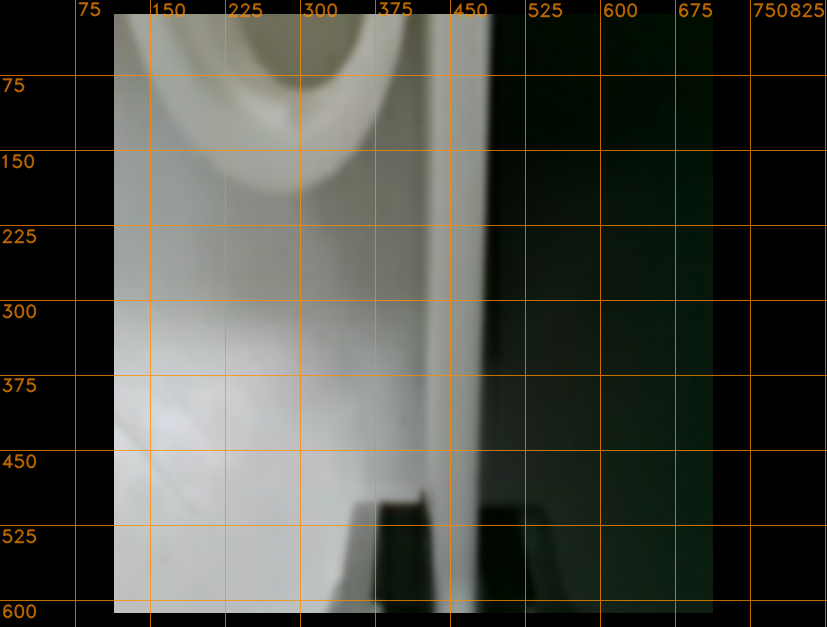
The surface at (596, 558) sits 13 centimetres from the camera.
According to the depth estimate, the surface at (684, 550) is 13 centimetres from the camera.
